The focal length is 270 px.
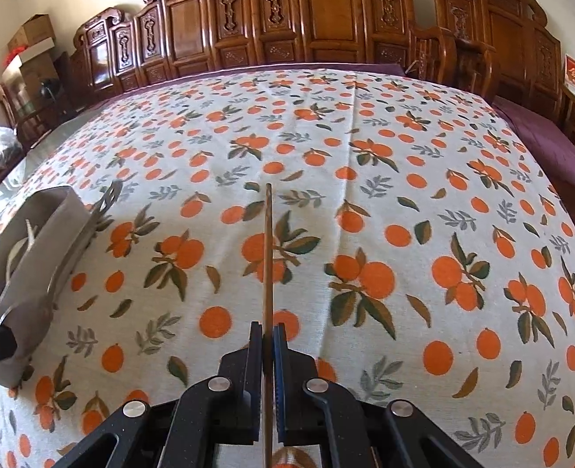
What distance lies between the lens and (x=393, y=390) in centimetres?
12.0

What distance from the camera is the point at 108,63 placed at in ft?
3.88

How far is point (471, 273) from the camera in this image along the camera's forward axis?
163mm

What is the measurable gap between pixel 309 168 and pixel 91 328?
0.771 feet

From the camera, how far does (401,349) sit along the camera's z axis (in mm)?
135

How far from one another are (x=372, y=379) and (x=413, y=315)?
4.8 centimetres

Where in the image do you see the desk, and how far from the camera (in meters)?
(400, 214), 0.206 meters

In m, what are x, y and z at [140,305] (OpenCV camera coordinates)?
(-0.105, 0.049, 0.169)

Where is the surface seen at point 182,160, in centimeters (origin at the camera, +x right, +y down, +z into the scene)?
(-12.1, -8.8, 29.4)

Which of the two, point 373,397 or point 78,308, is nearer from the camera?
point 373,397

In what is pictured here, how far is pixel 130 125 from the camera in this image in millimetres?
436

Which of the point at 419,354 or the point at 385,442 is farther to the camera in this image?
the point at 419,354

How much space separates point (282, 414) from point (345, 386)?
0.07 metres

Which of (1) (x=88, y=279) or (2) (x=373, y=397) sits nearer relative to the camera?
(2) (x=373, y=397)

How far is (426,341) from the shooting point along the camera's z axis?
0.14 meters

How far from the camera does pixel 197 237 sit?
0.21 meters

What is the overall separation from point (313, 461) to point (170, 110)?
542 mm

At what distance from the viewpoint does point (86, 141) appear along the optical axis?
1.476 ft

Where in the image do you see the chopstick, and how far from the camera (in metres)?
(268, 249), 0.166 metres
